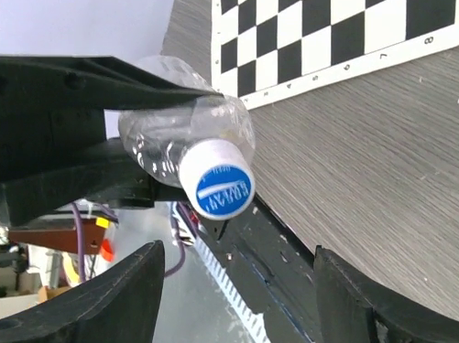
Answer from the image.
In gripper-forward terms, how far away is the chessboard at (300, 38) from the tips?
1) 13.3 centimetres 2) 28.8 centimetres
2)
Say whether the chessboard at (300, 38) is left of the gripper.
1) Yes 2) No
2)
